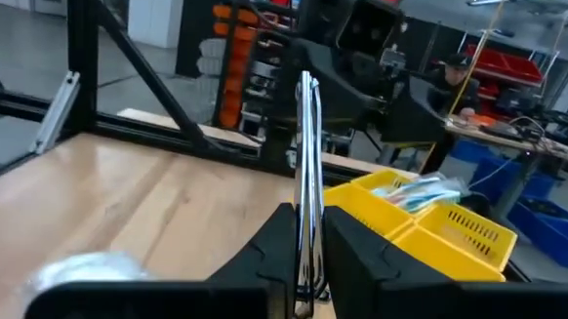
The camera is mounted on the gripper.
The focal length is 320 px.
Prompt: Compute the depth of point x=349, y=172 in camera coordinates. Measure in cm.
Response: 66.4

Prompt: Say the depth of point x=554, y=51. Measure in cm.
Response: 417.0

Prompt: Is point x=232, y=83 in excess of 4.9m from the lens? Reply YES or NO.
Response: NO.

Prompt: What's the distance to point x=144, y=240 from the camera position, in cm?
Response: 35.8

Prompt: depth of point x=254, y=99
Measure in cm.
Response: 26.1

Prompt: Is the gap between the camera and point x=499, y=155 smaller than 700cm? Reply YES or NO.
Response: YES.

